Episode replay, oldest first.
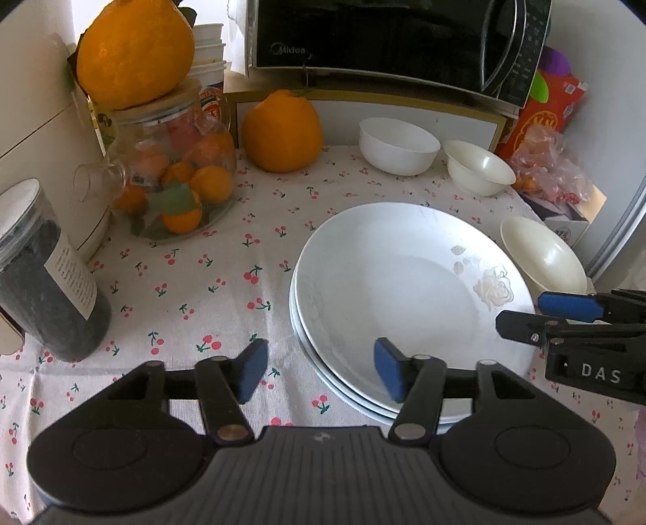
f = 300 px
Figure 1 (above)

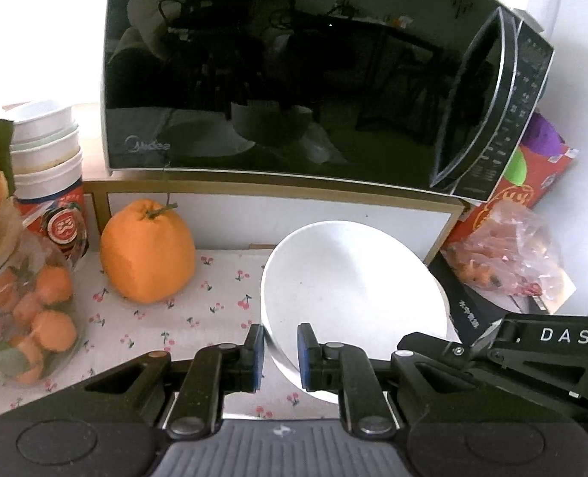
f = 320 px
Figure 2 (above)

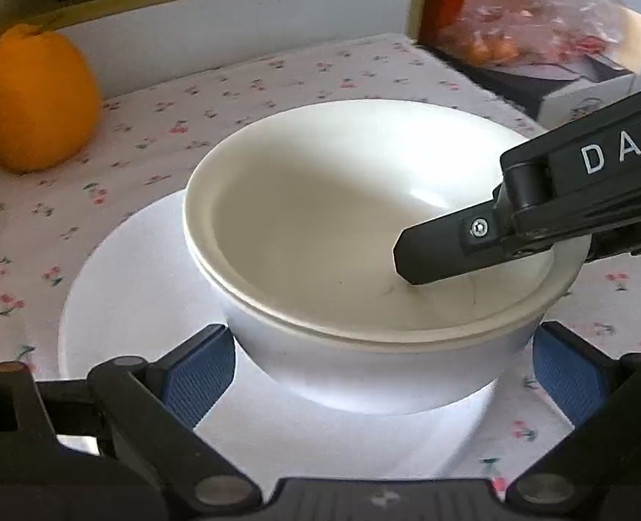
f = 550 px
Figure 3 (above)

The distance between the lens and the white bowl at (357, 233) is 17.8 cm.
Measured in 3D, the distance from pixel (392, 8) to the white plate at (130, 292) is 44.8 cm.
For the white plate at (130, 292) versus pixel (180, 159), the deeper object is pixel (180, 159).
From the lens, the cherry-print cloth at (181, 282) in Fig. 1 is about 21.9 cm away.
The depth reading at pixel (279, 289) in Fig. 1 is 22.5 cm.
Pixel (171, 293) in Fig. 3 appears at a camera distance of 24.9 cm.
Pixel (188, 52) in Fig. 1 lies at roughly 16.0 cm from the camera.
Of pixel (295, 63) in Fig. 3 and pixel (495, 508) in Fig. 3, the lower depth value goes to pixel (495, 508) in Fig. 3.
